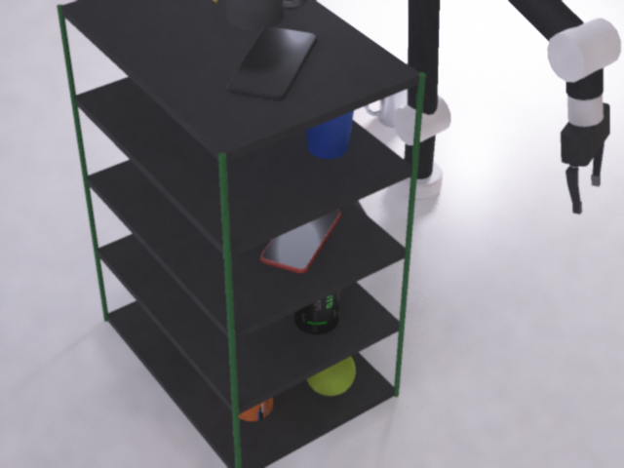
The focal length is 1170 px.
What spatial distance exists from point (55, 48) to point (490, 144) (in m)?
1.015

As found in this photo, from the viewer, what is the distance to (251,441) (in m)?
1.776

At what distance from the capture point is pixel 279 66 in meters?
1.472

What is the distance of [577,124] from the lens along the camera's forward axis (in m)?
1.787

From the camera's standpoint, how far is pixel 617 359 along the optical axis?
1931 millimetres

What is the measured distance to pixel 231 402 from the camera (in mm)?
1641

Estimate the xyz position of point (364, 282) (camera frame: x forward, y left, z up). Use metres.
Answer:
(2.068, -0.092, -0.085)

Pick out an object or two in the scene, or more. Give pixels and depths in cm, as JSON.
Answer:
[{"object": "phone", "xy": [300, 244], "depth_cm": 166.2}]

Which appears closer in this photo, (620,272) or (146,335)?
(146,335)

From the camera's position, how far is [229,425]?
70.83 inches

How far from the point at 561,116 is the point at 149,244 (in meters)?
1.127

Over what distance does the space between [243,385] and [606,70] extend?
1336 millimetres

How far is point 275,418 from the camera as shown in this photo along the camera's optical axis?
5.939 ft

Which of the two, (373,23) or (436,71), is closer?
(436,71)

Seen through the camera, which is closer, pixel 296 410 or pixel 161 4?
pixel 161 4

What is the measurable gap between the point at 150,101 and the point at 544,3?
0.605 metres

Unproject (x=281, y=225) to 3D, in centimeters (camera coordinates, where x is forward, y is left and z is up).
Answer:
(147.7, 3.9, 1.0)

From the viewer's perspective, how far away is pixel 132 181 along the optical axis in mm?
1783
